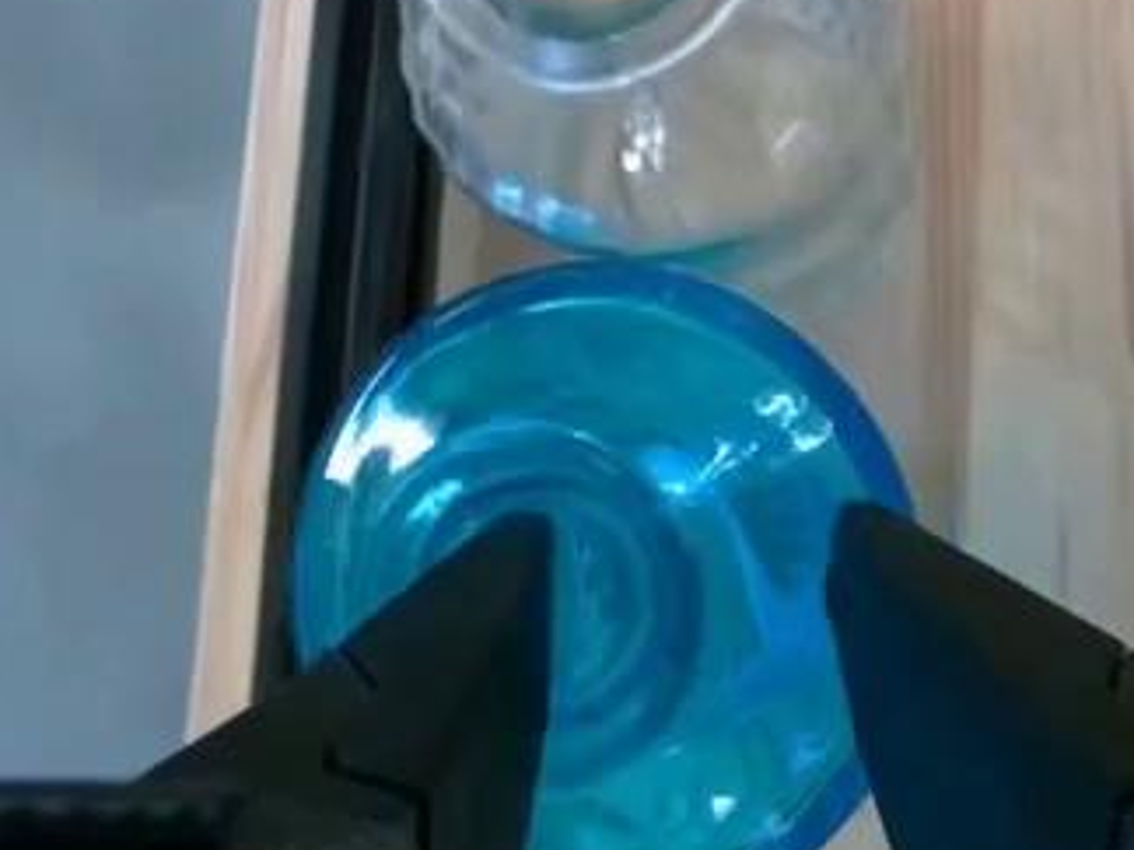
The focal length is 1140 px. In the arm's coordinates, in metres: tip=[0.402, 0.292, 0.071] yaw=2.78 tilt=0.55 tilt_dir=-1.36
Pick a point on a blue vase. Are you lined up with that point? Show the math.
Blue vase: at (603, 564)
Going straight down, the gripper lands at: (714, 560)
Error right in the picture ~ -0.009 m
Error up in the picture ~ 0.000 m
Picture right, in the arm's axes = (cos(yaw), sin(yaw)) = (cos(2.78), sin(2.78)) = (-0.935, 0.354)
Picture up, in the arm's axes = (-sin(yaw), cos(yaw)) = (-0.354, -0.935)
Move = error right * picture right + error up * picture up = -0.009 * (-0.935, 0.354) + 0.000 * (-0.354, -0.935) = (0.008, -0.003) m
New position = tip + move = (0.402, 0.292) + (0.008, -0.003) = (0.410, 0.289) m
Length of the move = sqrt(0.008**2 + (-0.003)**2) = 0.009 m
Lined up (within 0.02 m)? 0.009 < 0.02, so yes
